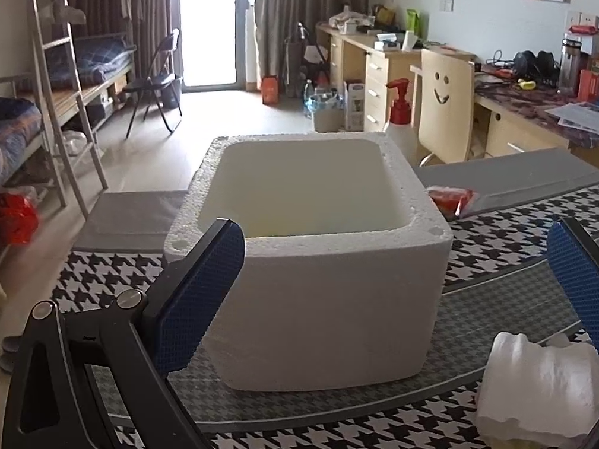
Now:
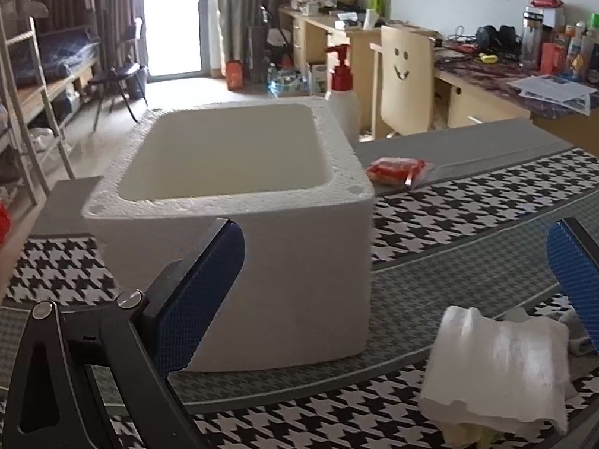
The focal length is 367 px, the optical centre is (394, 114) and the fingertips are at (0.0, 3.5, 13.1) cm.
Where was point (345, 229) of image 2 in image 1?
[424, 268]
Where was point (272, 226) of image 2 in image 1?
[355, 265]
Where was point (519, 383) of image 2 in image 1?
[563, 403]
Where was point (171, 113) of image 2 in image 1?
[237, 143]
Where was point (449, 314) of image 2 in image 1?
[499, 339]
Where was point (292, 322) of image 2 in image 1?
[360, 348]
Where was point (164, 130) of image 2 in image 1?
[232, 161]
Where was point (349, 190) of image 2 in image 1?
[430, 232]
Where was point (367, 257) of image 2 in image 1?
[438, 290]
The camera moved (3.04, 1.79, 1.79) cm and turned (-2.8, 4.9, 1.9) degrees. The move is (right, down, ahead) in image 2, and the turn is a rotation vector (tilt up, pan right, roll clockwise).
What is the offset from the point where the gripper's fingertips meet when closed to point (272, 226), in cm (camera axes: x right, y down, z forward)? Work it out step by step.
Match in image 1: (355, 265)
Lens distortion: too large to triangulate
Depth by eye ≈ 17.8 cm
Right of the camera ≈ -6.4 cm
Down from the camera ≈ 5.9 cm
Offset = (right, down, depth) - fingertips = (-6.4, 5.9, 17.8) - (0.0, 3.5, 13.1) = (-6.4, 2.4, 4.7) cm
If I closed now, would that point be between the fingertips? no
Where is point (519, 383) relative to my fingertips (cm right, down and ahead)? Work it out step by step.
Match in image 1: (563, 403)
Lens distortion: too large to triangulate
Depth by eye ≈ 18.7 cm
Right of the camera ≈ 8.5 cm
Down from the camera ≈ 18.2 cm
Offset = (right, down, depth) - fingertips = (8.5, 18.2, 18.7) - (0.0, 3.5, 13.1) = (8.5, 14.7, 5.6) cm
If I closed now, would that point be between the fingertips? no
